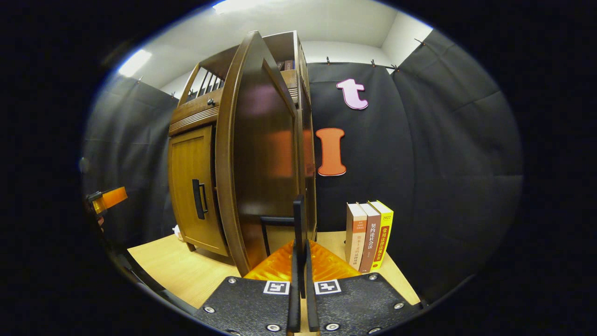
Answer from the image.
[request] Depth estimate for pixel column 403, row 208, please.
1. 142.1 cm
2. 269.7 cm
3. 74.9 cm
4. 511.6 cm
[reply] 3
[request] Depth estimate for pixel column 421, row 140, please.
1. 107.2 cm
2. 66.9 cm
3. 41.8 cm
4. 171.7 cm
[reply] 2
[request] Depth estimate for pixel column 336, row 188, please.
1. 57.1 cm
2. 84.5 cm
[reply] 2
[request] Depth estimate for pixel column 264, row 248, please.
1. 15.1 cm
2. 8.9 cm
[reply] 1
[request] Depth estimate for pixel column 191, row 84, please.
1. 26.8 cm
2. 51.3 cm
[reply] 2
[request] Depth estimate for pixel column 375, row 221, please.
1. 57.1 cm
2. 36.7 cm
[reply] 2
